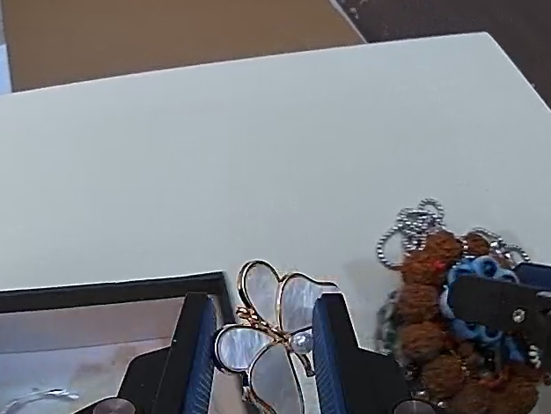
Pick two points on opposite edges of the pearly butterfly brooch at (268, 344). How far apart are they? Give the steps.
True size ≈ 3.4 cm
Edges: (253, 405), (287, 273)
Size in the image = √((287 - 253)² + (405 - 273)²) = 136 px
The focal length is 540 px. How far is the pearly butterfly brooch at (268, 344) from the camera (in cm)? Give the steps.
Distance = focal length · true size / size in the image = 540 · 3.4 / 136 = 13.5 cm
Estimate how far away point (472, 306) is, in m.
0.193
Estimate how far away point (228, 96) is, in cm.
30.0
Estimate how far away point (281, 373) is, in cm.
12.3
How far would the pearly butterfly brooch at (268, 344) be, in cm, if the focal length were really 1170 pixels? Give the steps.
Distance = focal length · true size / size in the image = 1170 · 3.4 / 136 = 29.2 cm
